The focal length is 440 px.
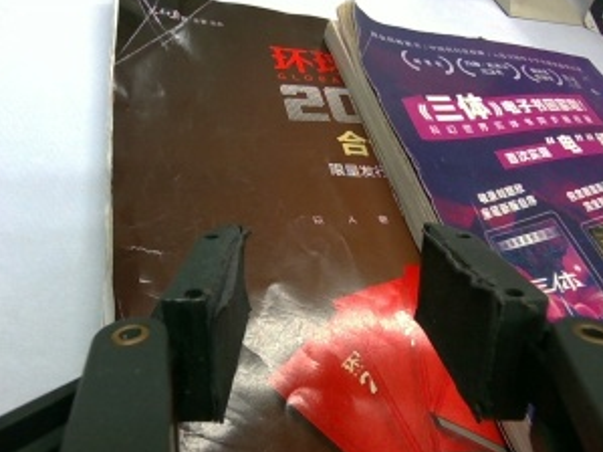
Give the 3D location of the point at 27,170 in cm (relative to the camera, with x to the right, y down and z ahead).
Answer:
(-8.8, -1.8, 13.9)

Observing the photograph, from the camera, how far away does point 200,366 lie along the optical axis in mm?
70

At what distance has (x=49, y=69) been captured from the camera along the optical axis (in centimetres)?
16.5

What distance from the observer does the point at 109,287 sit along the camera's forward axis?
11.8cm

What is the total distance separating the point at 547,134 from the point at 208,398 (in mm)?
191

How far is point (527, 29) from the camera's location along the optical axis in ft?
0.996

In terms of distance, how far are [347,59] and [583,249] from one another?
0.404ft

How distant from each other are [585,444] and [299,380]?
78 millimetres

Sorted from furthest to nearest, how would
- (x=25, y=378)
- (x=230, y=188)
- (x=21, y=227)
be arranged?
(x=230, y=188) → (x=21, y=227) → (x=25, y=378)

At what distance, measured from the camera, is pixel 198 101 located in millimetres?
170

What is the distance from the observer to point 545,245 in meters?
0.155

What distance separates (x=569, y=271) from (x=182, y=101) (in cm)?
15.3

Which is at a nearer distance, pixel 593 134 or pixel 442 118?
pixel 442 118

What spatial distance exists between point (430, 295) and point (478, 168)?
9.2cm

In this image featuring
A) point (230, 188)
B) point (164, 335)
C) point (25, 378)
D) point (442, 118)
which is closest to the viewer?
point (164, 335)

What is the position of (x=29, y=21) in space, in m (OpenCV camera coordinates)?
(-0.112, -0.084, 0.177)

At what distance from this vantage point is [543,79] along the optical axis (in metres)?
0.227

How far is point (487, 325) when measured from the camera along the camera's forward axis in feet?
0.240

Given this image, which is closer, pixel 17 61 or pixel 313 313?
pixel 313 313

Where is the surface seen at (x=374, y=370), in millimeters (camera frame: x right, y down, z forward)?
(21, 42, 128)

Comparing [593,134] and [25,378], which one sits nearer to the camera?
[25,378]

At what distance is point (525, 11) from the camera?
31.7 centimetres

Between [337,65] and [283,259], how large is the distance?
0.365 feet
